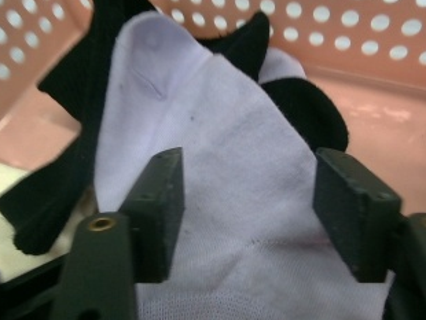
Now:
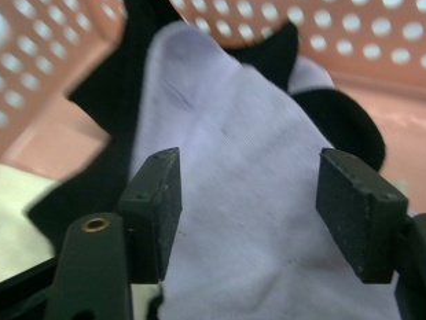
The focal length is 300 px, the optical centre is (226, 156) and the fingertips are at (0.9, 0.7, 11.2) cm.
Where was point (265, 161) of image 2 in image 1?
[230, 144]
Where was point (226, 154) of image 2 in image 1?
[192, 138]
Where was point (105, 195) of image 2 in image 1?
[74, 184]
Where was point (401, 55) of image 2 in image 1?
[371, 47]
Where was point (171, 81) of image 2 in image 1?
[142, 71]
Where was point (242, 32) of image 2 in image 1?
[216, 22]
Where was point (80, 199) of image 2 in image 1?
[50, 189]
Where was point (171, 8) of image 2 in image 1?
out of view
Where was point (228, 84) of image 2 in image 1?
[201, 74]
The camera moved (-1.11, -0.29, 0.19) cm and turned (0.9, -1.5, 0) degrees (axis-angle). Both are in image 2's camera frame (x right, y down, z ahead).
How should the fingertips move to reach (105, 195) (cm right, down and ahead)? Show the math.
In image 1: (74, 184)
Lens distortion: small
Without the rotation = (74, 184) rotated by (-0.9, 1.5, 0) degrees = (84, 188)
Disparity in x = 84 - 105 = -21 px
Pixels from centre = 84 - 226 = -142 px
Depth = (focal length * move right - pixels from centre * move ahead) / disparity = (300 * (-1.11) - (-142) * 0.19) / (-21) = (-333 - (-26.98)) / (-21) = -306.02 / (-21) = 14.6 cm
Right of the camera = (x - centre x) * depth / focal length = (105 - 226) * 14.6 / 300 = -5.9 cm
Down from the camera = (y - centre y) * depth / focal length = (195 - 156) * 14.6 / 300 = 1.9 cm
From the fingertips = (right, down, depth) - fingertips = (-5.9, 1.9, 14.6) - (0.9, 0.7, 11.2) = (-6.8, 1.2, 3.4) cm
If I closed now, would that point be between the fingertips? no
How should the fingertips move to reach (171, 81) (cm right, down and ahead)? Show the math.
In image 1: (142, 71)
Lens distortion: small
Without the rotation = (142, 71) rotated by (-0.9, 1.5, 0) degrees = (151, 77)
Disparity in x = 151 - 171 = -20 px
Pixels from centre = 151 - 226 = -75 px
Depth = (focal length * move right - pixels from centre * move ahead) / disparity = (300 * (-1.11) - (-75) * 0.19) / (-20) = (-333 - (-14.25)) / (-20) = -318.75 / (-20) = 15.9 cm
Right of the camera = (x - centre x) * depth / focal length = (171 - 226) * 15.9 / 300 = -2.9 cm
Down from the camera = (y - centre y) * depth / focal length = (81 - 156) * 15.9 / 300 = -4.0 cm
From the fingertips = (right, down, depth) - fingertips = (-2.9, -4.0, 15.9) - (0.9, 0.7, 11.2) = (-3.8, -4.7, 4.7) cm
If I closed now, would that point be between the fingertips? no
